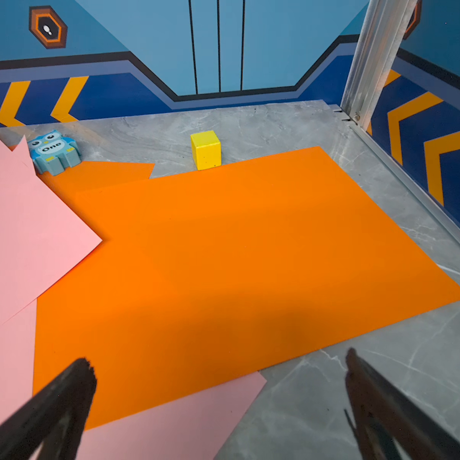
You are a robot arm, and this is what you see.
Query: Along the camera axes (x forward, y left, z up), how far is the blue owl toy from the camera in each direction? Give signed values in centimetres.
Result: [31.5, 20.1, 8.3]
